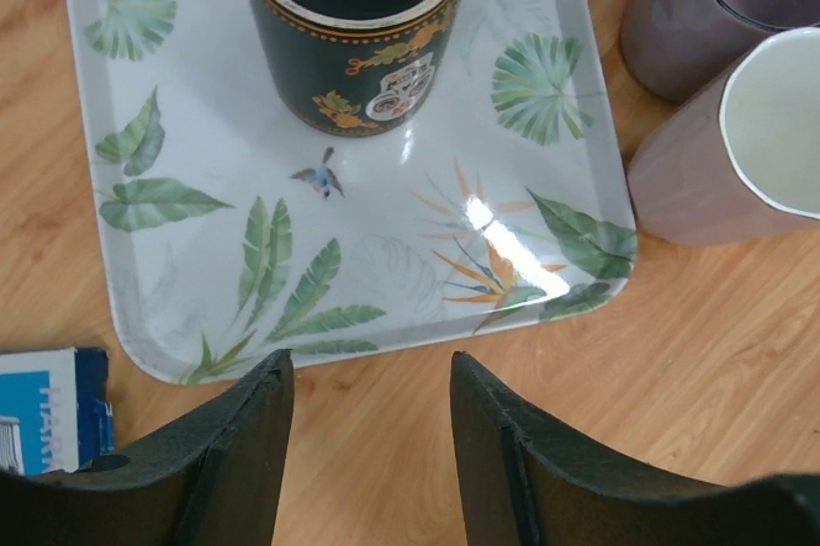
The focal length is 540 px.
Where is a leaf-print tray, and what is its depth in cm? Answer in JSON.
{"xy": [299, 239], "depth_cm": 32.1}
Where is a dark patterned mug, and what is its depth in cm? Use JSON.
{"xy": [353, 49], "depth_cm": 22.2}
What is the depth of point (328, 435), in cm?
31.8
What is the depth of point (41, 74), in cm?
33.2
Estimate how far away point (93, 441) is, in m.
0.291
